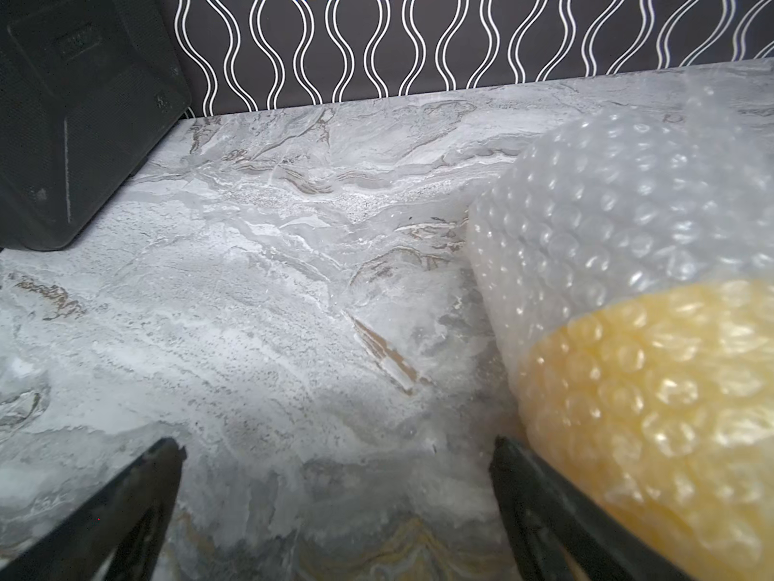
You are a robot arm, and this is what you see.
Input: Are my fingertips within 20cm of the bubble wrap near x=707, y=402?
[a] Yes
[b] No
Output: [a] Yes
